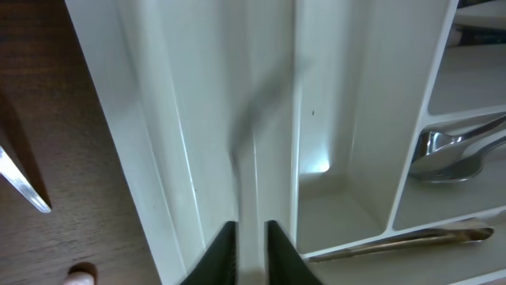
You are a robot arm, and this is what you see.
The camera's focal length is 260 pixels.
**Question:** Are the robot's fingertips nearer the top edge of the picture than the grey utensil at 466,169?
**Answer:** no

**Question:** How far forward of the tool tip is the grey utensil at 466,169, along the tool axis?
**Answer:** 13.8 cm

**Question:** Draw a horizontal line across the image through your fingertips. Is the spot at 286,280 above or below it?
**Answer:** below

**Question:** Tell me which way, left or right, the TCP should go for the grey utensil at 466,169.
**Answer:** right

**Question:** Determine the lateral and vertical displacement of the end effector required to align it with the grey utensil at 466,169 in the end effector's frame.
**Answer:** right by 20.6 cm, then down by 5.8 cm

